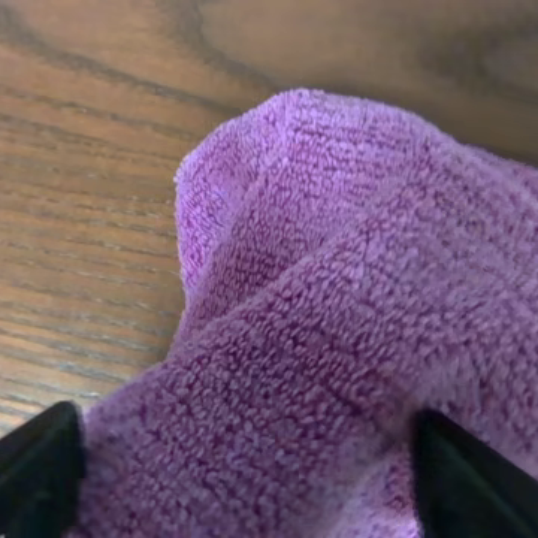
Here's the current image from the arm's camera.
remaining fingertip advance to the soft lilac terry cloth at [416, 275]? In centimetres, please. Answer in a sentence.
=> I'd say 1.2 centimeters.
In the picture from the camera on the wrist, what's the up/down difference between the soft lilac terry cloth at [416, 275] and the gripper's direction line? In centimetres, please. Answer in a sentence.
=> Nudge it 3.1 centimeters up.
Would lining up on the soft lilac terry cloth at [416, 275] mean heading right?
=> yes
